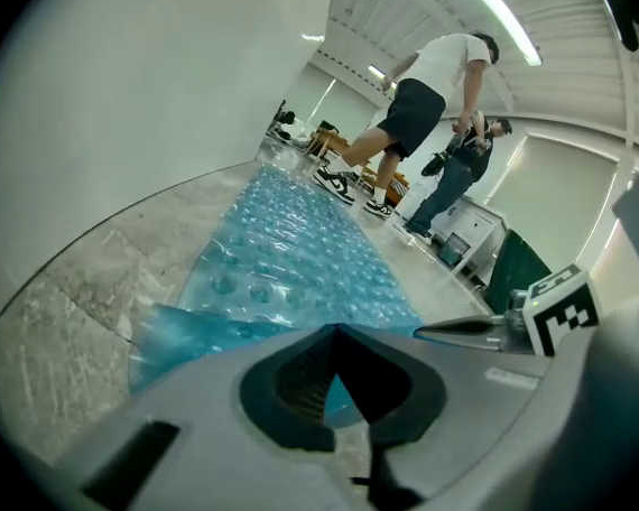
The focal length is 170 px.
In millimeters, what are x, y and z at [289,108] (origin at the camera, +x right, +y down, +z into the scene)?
(-960, -4413, 4047)

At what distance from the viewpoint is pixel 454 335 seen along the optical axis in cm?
14.0

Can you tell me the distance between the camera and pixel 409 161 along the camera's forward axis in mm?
3694

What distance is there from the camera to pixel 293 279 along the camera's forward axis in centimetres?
23.3

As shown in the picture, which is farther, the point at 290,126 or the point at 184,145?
the point at 290,126

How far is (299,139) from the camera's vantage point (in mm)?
4060

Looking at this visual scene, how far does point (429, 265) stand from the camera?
85.1 centimetres

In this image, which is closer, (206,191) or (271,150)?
(206,191)

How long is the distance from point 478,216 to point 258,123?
2317 mm

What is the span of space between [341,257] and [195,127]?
36.1 cm

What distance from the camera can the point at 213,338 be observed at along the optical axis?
0.13 m

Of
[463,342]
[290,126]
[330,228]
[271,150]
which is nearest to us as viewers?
[463,342]

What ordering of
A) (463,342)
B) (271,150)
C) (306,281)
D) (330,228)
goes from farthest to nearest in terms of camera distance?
1. (271,150)
2. (330,228)
3. (306,281)
4. (463,342)

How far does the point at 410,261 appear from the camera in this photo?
0.66 metres

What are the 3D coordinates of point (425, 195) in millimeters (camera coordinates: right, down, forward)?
(2028, -1142, 2788)

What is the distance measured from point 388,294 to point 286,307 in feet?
0.77

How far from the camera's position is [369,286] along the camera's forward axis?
32.4 cm

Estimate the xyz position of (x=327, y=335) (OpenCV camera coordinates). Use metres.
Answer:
(0.005, 0.048, 0.096)

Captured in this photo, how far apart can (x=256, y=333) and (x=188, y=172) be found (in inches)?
12.18

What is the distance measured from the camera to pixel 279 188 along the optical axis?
19.49 inches

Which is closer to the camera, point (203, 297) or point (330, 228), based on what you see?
point (203, 297)

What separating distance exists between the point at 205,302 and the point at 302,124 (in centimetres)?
578.2

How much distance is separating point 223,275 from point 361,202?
49.98 inches
